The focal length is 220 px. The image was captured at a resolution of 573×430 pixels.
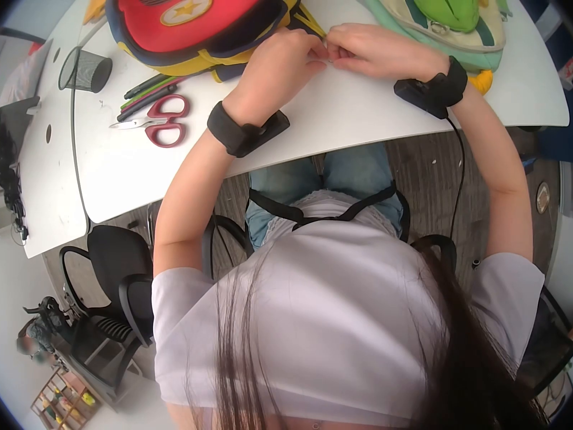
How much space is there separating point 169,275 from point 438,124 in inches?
15.18

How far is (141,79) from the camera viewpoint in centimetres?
26.9

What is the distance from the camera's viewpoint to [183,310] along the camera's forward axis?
196mm

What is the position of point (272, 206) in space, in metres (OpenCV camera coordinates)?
(-0.026, -0.015, 0.407)

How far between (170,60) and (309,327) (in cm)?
28.9

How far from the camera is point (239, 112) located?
0.17 m

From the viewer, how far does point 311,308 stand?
158 mm

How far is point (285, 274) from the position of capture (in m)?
0.19

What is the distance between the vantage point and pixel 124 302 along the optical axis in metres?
0.53

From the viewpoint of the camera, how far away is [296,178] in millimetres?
473

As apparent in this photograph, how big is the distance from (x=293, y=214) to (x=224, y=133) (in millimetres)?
199

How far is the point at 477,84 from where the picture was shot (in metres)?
0.17

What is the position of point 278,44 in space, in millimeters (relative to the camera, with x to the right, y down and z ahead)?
(-7, -157, 159)

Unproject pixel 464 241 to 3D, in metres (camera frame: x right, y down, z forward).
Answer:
(0.946, 0.143, 0.888)

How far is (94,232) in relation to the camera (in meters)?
0.74
